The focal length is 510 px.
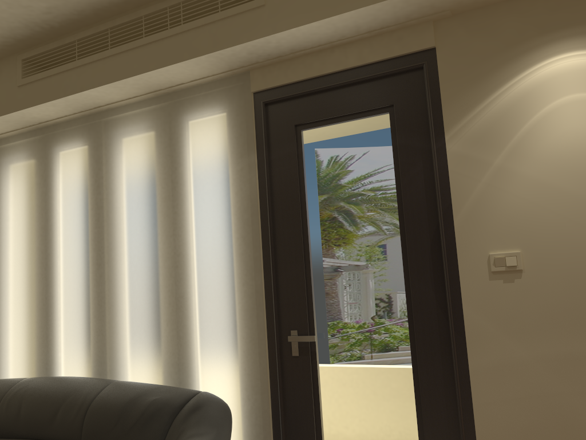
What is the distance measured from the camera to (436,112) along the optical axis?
2407mm

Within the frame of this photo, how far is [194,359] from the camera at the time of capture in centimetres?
287

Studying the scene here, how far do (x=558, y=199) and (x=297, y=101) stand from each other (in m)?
1.37

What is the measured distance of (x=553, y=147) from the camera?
85.7 inches

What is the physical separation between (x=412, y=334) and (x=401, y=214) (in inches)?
22.6

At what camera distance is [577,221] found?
2.12 m

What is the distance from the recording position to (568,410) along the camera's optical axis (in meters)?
2.07

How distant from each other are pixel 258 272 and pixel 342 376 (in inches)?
27.1

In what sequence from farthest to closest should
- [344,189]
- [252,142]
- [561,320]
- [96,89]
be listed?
[96,89] > [252,142] > [344,189] > [561,320]

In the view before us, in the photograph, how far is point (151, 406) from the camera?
255 cm

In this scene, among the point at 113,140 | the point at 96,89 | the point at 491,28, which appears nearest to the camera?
the point at 491,28

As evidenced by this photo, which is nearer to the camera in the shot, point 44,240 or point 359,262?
point 359,262

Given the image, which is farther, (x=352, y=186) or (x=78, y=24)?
(x=78, y=24)

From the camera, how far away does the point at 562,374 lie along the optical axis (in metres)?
2.09

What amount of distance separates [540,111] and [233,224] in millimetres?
1618

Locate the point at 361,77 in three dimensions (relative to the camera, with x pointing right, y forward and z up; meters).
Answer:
(0.35, 2.58, 0.72)

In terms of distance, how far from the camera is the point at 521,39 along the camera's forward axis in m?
2.27

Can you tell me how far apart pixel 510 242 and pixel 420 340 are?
603 mm

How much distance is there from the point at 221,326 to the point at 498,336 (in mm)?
1424

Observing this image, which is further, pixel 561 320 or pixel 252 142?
pixel 252 142

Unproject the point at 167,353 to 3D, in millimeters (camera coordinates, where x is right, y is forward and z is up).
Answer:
(-731, 2952, -777)

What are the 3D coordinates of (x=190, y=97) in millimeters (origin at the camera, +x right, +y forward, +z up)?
(-610, 3028, 729)

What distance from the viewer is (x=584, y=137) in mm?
2129
